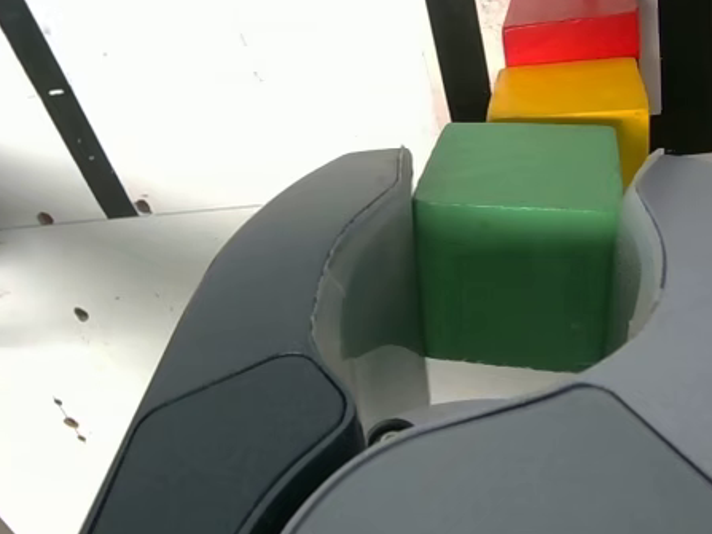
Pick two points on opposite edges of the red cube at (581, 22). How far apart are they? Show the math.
Real size ≈ 4.0 cm
Opposite edges: (501, 27), (640, 20)
Size in the image = √((640 - 501)² + (27 - 20)²) = 139 px
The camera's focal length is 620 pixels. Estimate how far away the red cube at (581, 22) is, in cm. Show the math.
Depth = focal length · real size / size in the image = 620 · 4.0 / 139 = 17.8 cm
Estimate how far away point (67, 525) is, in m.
0.52
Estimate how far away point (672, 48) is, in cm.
21.7
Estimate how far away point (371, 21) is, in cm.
23.4
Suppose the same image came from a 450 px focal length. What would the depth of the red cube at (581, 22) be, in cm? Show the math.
Depth = focal length · real size / size in the image = 450 · 4.0 / 139 = 12.9 cm
